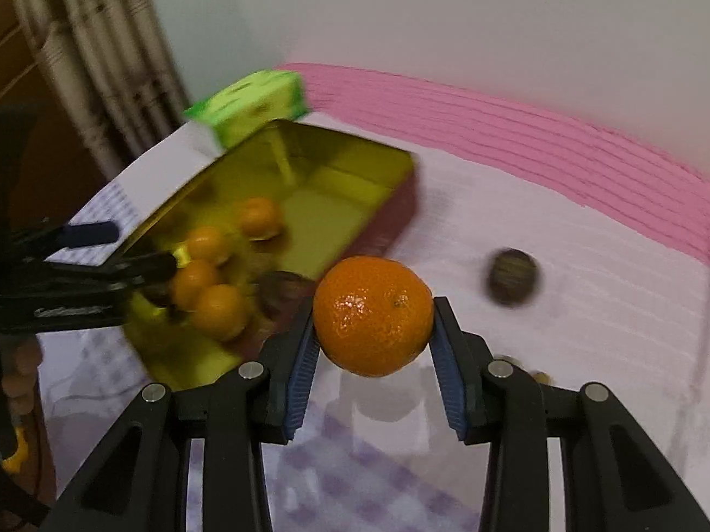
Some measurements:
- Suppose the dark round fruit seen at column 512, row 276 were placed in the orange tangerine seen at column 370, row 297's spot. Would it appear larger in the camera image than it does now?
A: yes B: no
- A
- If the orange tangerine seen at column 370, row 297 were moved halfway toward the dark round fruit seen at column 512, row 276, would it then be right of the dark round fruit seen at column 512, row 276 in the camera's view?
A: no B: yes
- A
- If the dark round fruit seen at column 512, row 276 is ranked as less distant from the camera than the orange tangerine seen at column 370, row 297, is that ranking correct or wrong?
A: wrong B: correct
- A
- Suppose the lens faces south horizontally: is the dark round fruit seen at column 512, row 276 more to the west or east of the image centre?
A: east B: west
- B
